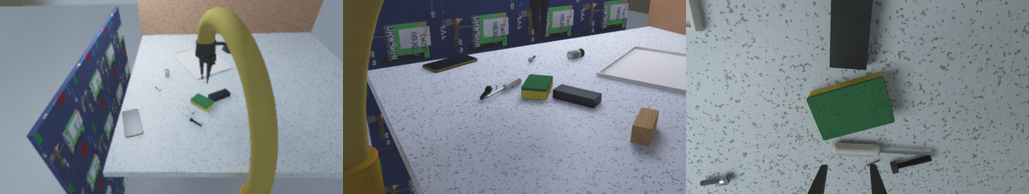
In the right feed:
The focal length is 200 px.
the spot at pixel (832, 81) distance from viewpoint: 24.1 centimeters
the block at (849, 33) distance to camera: 20.1 centimeters
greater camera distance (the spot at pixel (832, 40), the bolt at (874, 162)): The bolt at (874, 162)
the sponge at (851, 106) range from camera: 22.6 centimeters
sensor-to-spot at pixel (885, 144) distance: 27.7 centimeters
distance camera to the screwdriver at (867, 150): 26.0 centimeters
